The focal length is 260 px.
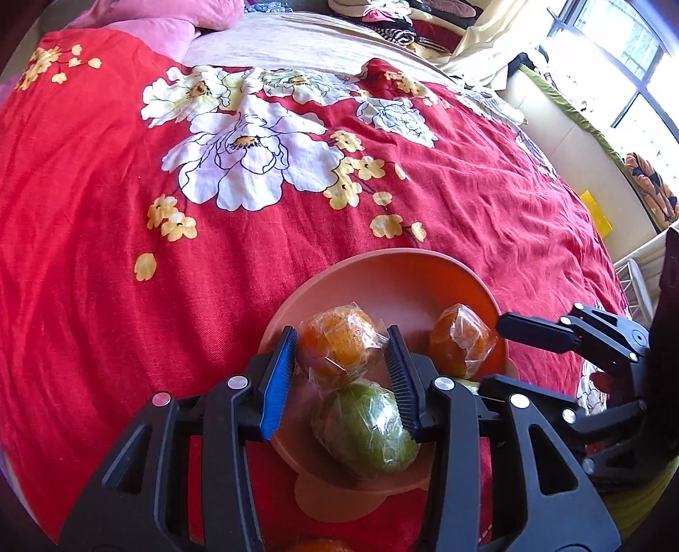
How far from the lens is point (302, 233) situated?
6.47 inches

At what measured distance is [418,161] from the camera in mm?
229

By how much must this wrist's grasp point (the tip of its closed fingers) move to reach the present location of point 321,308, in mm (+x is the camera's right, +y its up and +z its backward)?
(-8, 16, -2)

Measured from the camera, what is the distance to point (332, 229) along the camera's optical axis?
17.0cm

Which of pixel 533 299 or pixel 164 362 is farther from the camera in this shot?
pixel 533 299

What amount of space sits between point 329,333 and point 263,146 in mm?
164

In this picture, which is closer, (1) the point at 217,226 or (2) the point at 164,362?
(2) the point at 164,362

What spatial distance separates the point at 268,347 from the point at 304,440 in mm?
48

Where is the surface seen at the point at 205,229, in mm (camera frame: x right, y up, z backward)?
(-81, 25, -143)

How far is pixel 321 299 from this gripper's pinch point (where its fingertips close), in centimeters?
2.3

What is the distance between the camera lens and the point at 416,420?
0.066 meters

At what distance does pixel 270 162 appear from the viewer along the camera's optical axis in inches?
7.20

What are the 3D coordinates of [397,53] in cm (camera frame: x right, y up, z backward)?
(18.1, 67.1, -58.0)

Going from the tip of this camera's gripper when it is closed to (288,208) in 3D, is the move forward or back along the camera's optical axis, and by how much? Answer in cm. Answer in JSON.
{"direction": "forward", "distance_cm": 3.8}

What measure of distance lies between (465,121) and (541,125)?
1.516m

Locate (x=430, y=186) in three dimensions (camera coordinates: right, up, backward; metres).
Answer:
(0.081, 0.075, -0.213)

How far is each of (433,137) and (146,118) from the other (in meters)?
0.334

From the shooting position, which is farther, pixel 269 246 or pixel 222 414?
pixel 269 246

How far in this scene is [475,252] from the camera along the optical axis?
0.191 meters

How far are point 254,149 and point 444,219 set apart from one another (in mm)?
166

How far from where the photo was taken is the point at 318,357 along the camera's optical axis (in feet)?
0.329

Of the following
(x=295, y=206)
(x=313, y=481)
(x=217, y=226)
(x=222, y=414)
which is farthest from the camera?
(x=295, y=206)

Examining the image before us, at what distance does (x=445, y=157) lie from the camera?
0.816ft

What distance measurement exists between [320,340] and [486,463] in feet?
0.493

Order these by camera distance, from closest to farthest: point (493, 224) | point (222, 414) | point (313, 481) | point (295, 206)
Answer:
point (222, 414) → point (313, 481) → point (295, 206) → point (493, 224)

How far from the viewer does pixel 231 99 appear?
231 mm

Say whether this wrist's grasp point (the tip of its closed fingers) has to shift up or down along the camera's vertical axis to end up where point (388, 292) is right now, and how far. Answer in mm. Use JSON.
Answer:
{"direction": "up", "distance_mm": 23}
